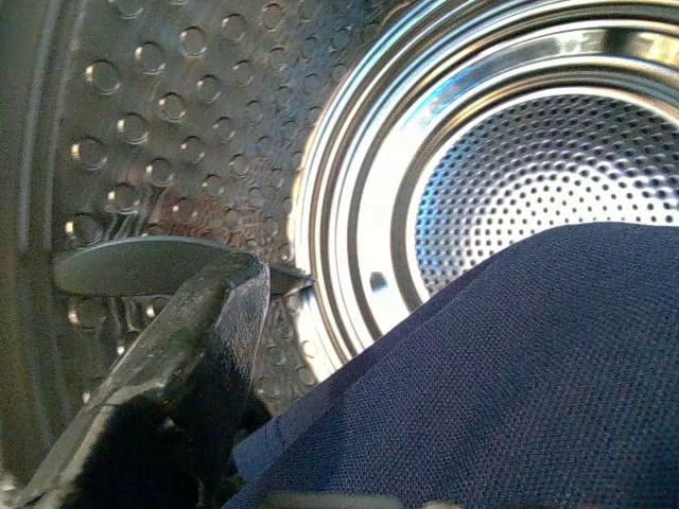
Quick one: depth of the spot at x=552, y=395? about 7.9 centimetres
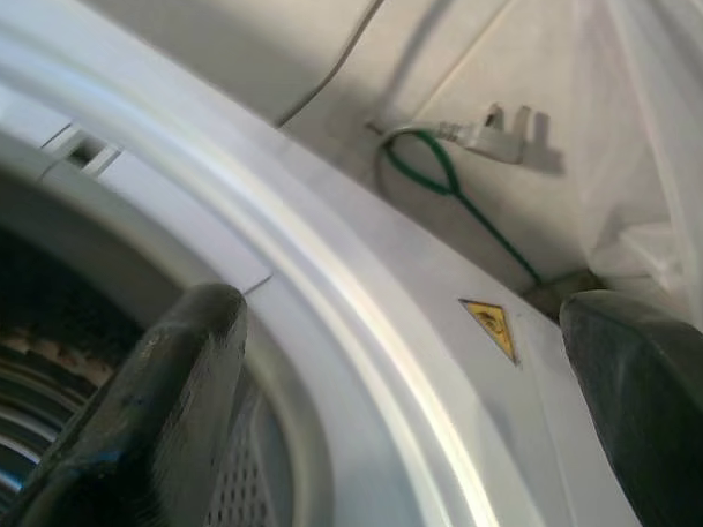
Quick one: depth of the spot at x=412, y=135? about 37.0 centimetres
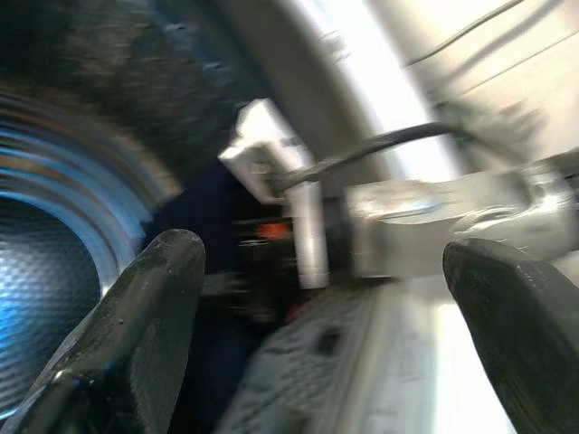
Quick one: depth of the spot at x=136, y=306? about 6.3 centimetres
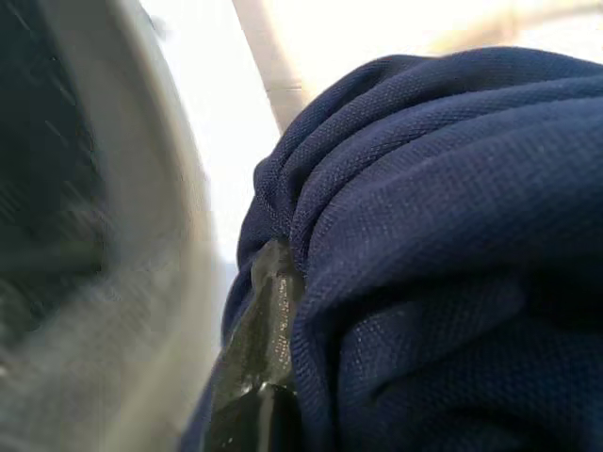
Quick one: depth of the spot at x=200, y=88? about 25.9 centimetres
